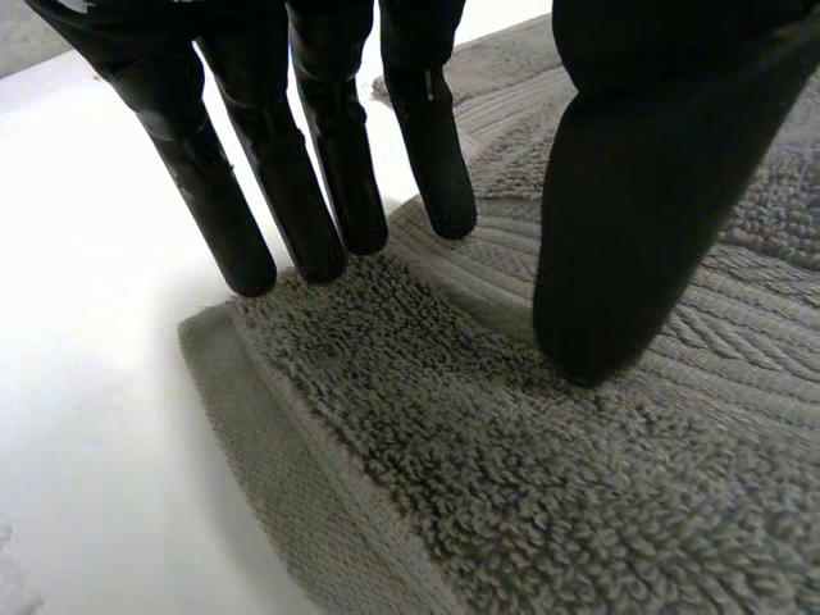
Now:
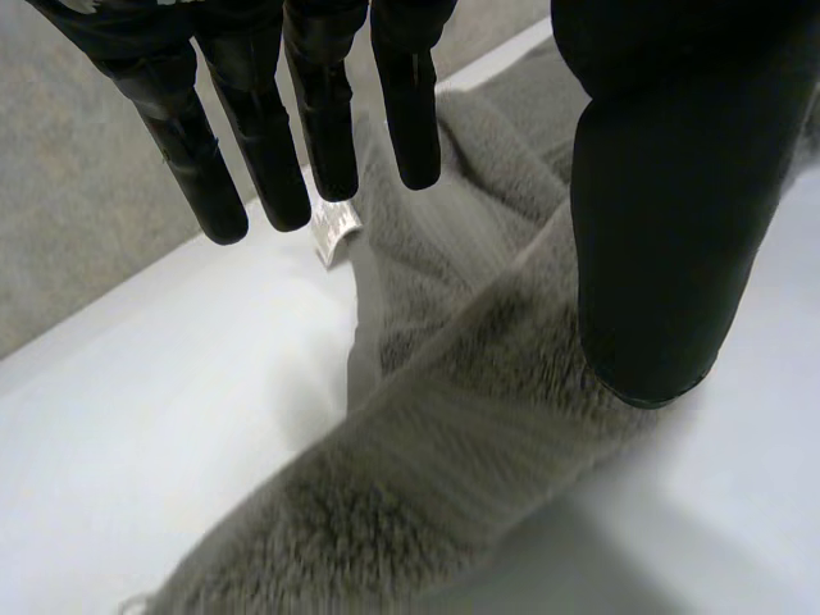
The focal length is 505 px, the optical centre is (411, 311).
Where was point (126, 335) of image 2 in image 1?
out of view
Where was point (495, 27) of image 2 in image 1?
out of view
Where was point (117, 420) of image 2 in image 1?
out of view
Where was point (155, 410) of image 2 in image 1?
out of view
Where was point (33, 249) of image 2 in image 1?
out of view
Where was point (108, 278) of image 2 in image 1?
out of view
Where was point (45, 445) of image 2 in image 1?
out of view
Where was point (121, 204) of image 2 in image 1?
out of view
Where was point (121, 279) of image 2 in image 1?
out of view
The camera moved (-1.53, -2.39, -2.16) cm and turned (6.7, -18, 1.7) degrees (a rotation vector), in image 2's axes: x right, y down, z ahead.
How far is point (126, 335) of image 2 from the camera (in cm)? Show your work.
Match in image 1: out of view, so can't triangulate
Depth ≈ 46.5 cm
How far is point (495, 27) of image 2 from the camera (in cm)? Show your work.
Match in image 1: out of view, so can't triangulate
Depth ≈ 73.0 cm
